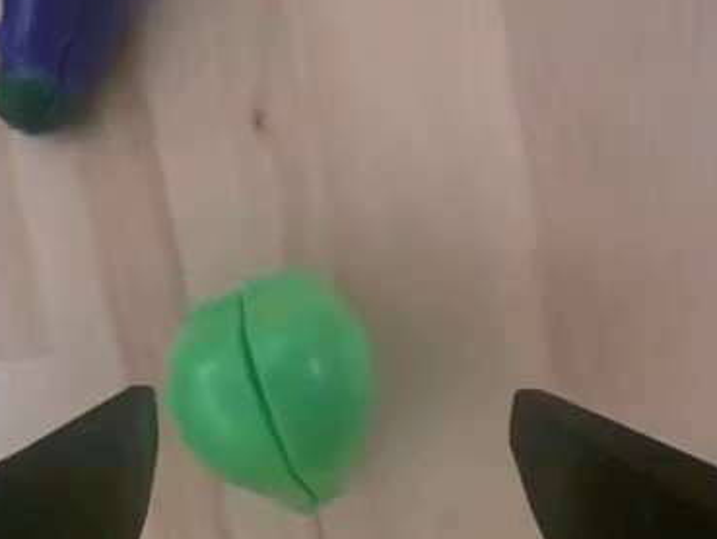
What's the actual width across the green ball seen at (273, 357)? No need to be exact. A grasp on the green ball seen at (273, 357) requires a jaw opening of about 5 cm.
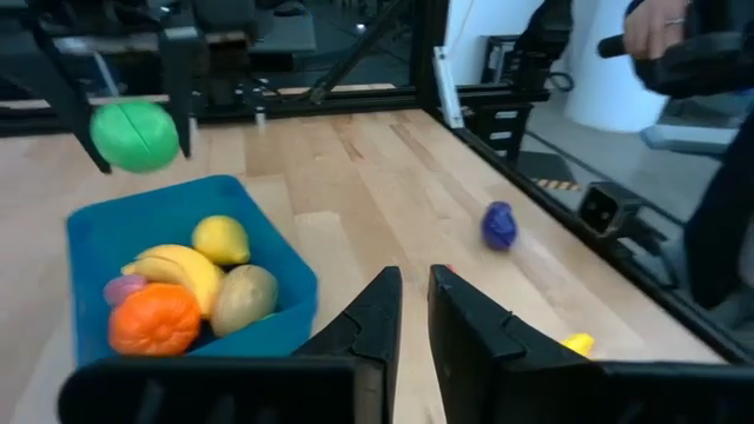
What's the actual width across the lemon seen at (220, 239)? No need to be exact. A grasp on the lemon seen at (220, 239) requires a jaw opening of about 4 cm.
